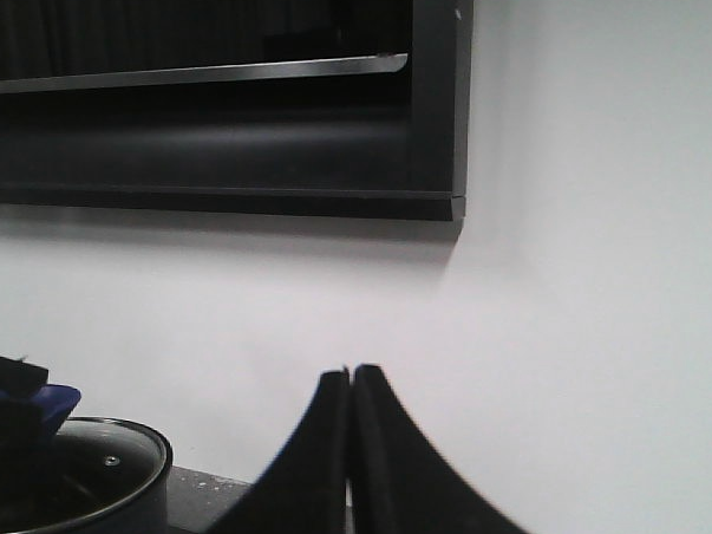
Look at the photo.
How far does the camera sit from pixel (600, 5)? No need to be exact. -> roughly 45 centimeters
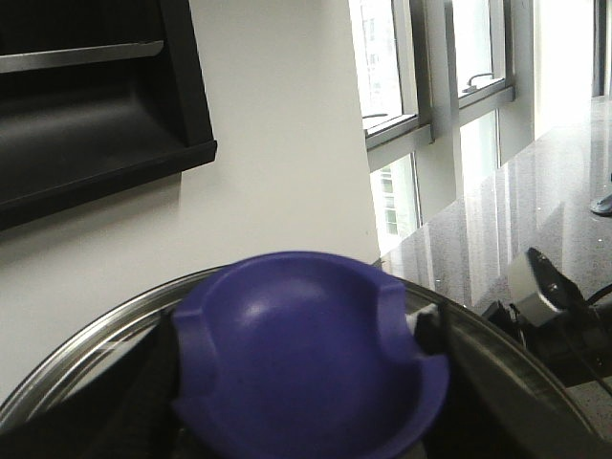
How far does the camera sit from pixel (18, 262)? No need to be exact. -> roughly 44 centimeters
